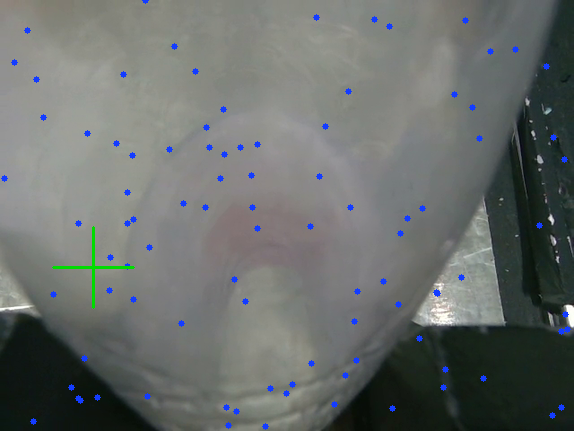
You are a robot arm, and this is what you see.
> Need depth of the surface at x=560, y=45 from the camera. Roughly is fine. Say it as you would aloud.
Twenty-two centimetres
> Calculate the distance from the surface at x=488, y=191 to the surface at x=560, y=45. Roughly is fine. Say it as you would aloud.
Ten centimetres
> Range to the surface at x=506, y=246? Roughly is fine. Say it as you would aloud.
Twenty-three centimetres
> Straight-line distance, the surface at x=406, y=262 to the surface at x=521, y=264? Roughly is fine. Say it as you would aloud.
Eight centimetres
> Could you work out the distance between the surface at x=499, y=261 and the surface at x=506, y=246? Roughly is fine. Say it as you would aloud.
One centimetre
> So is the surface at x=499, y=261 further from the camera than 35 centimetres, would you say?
No
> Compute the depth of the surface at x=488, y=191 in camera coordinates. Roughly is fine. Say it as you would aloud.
Twenty-three centimetres
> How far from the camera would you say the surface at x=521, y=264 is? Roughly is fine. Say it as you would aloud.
Twenty-three centimetres
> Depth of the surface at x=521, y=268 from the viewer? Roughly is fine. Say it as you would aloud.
Twenty-two centimetres
